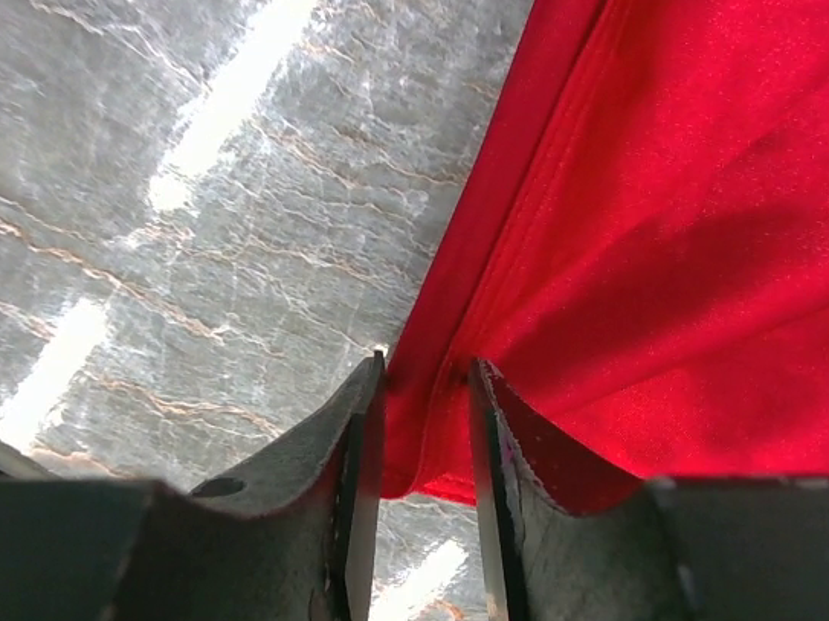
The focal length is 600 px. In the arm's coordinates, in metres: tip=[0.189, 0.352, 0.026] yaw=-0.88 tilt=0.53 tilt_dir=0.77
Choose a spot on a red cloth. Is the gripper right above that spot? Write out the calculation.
Red cloth: pixel (683, 255)
Where the gripper would land: (426, 364)
Error right in the image ≈ 0.062 m
Error up in the image ≈ 0.029 m
Image right, in the arm's axes = (cos(yaw), sin(yaw)) = (cos(-0.88), sin(-0.88)) = (0.637, -0.771)
Image up, in the arm's axes = (-sin(yaw), cos(yaw)) = (0.771, 0.637)
Move = error right * image right + error up * image up = 0.062 * (0.637, -0.771) + 0.029 * (0.771, 0.637) = (0.062, -0.029) m
New position = tip + move = (0.189, 0.352) + (0.062, -0.029) = (0.251, 0.323) m
Length of the move = sqrt(0.062^2 + (-0.029)^2) = 0.068 m
Lined up (within 0.02 m)? 0.068 >= 0.02, so no
